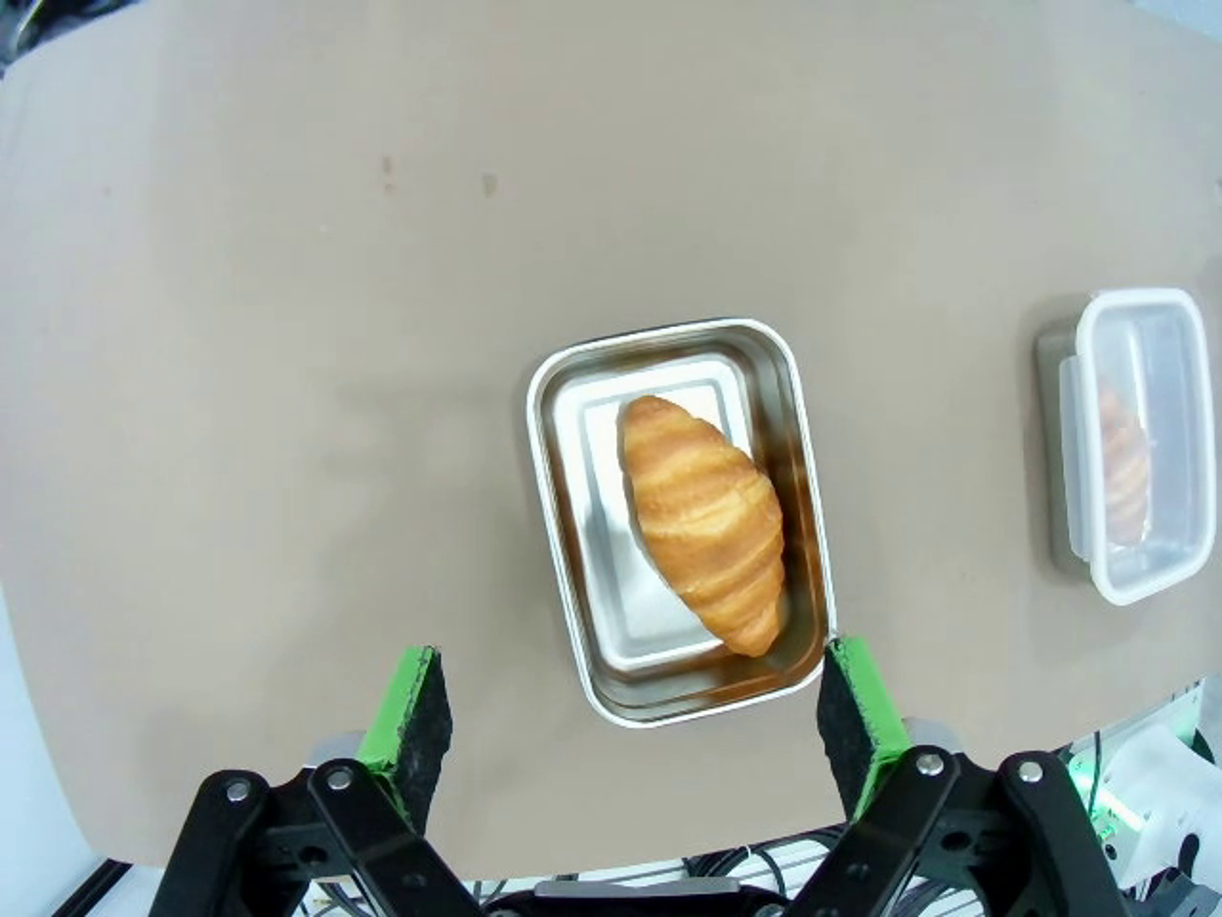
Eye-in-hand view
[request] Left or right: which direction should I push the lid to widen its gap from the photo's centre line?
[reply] Right.
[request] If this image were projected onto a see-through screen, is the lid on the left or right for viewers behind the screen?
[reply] Left.
